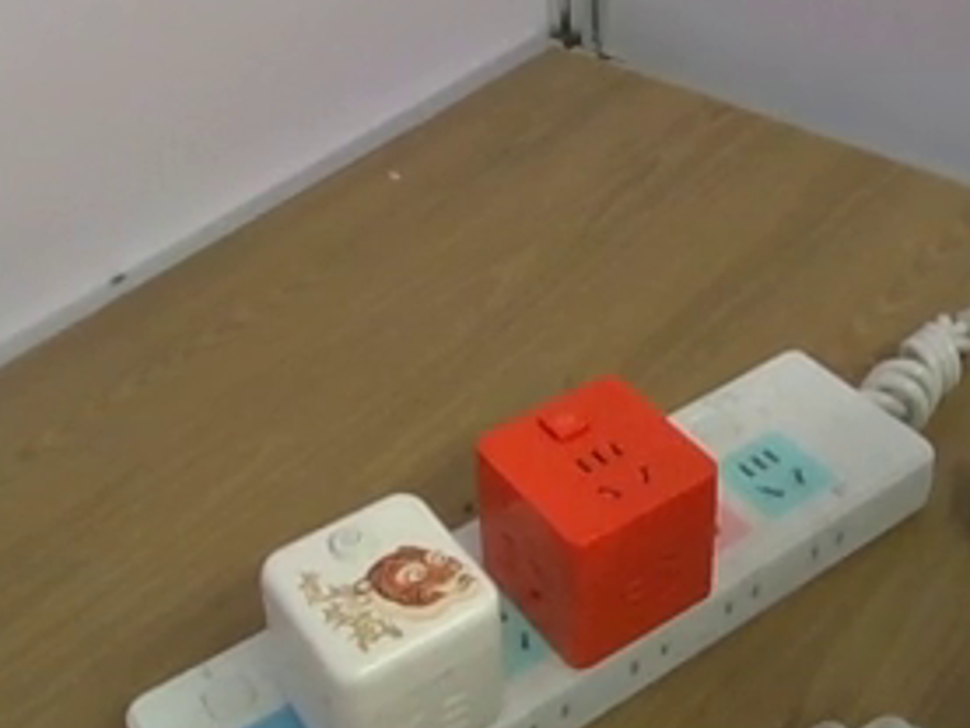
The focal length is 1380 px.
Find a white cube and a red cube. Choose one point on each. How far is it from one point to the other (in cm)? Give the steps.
White cube: at (376, 603), depth ≈ 39.8 cm
Red cube: at (593, 488), depth ≈ 43.2 cm
Gap in the image plane ≈ 7.1 cm
Depth gap = 43.2 - 39.8 = 3.4 cm
Total distance = √(gap in the image plane² + depth gap²) = √(7.1² + 3.4²) = 7.9 cm
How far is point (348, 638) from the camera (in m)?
0.388
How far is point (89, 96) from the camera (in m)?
0.668
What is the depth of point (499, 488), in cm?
44.7
